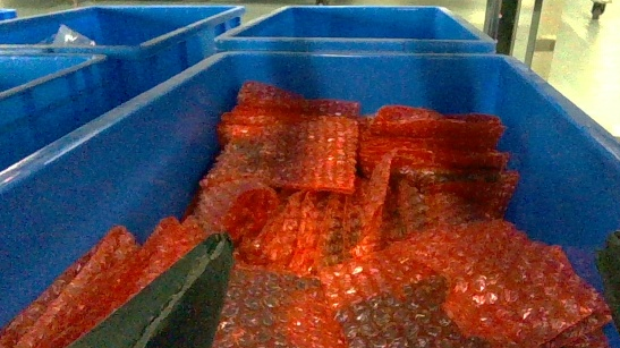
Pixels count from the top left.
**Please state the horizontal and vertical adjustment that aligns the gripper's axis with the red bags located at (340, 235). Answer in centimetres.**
left 3.3 centimetres and down 15.7 centimetres

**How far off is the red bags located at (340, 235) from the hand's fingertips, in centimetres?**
24.0 centimetres

